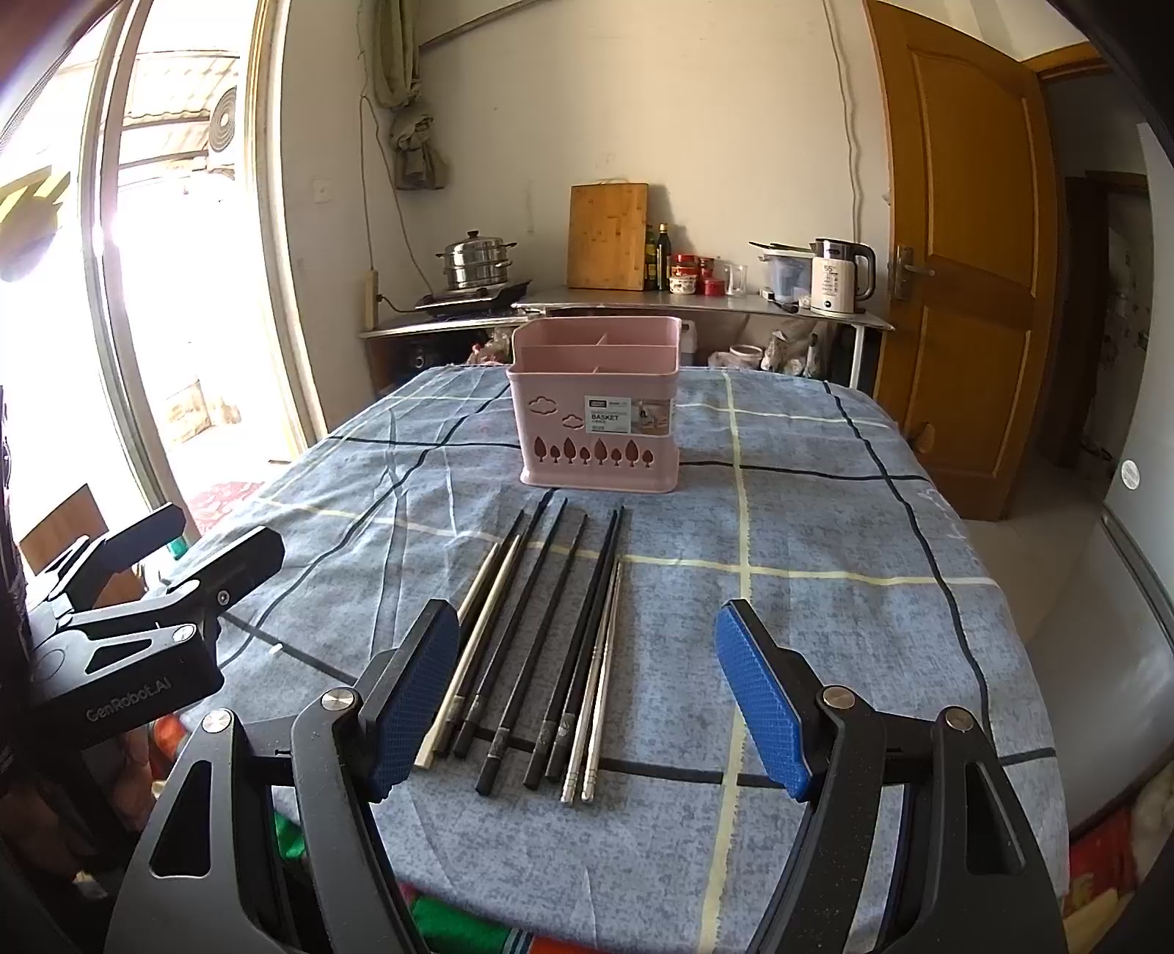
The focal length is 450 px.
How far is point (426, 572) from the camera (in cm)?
32.4
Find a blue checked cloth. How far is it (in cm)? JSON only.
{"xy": [800, 508], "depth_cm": 35.9}
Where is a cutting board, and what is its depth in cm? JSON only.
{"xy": [609, 216], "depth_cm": 149.8}
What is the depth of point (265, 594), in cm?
29.8
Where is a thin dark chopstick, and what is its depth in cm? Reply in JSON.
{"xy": [519, 690], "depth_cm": 23.3}
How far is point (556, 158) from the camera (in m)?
1.454
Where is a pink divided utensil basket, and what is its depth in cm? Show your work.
Location: (593, 385)
Endpoints: (513, 403), (671, 404)
Size in pixels = √((671 − 513)² + (404 − 403)²) = 158 px
Real size ≈ 13.7 cm
Distance from the camera = focal length × real size / size in pixels = 450 × 13.7 / 158 = 39.0 cm
